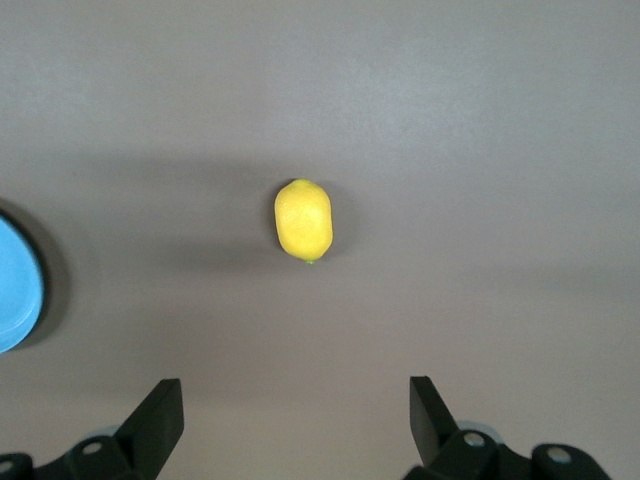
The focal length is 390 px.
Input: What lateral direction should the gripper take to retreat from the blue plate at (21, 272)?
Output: right
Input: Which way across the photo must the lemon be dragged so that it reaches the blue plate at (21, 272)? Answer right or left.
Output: left
